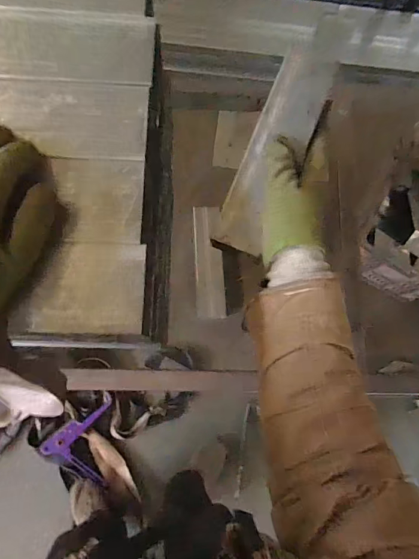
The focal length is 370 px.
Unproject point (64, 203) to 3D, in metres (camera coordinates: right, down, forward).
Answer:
(-0.127, -0.067, 0.325)

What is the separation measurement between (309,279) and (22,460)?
1308mm

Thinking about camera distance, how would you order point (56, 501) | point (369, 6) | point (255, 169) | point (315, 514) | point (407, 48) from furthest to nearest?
point (407, 48)
point (369, 6)
point (56, 501)
point (255, 169)
point (315, 514)

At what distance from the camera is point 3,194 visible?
29.4 centimetres

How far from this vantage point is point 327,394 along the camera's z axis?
332mm

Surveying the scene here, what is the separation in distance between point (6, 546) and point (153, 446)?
585 millimetres

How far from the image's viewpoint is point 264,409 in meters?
0.354

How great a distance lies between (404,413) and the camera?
135.8 centimetres

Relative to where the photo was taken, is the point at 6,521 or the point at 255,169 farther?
the point at 6,521

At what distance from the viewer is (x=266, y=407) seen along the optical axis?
352mm

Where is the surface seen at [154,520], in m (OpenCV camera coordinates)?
(-0.170, 0.751, 1.154)

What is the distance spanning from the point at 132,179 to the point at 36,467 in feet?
4.143

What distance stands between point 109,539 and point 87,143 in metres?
1.267

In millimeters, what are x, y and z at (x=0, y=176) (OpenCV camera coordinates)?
(-168, -83, 297)

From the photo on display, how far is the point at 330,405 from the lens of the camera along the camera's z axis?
32.9 cm

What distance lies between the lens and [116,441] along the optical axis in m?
1.250

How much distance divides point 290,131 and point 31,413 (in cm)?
124.6

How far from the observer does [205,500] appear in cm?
106.9

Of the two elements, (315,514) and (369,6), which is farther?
(369,6)

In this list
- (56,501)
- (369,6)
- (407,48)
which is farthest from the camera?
(407,48)

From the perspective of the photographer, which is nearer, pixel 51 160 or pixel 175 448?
pixel 51 160

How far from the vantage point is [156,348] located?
1.315 metres

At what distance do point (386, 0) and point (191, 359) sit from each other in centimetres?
161.0
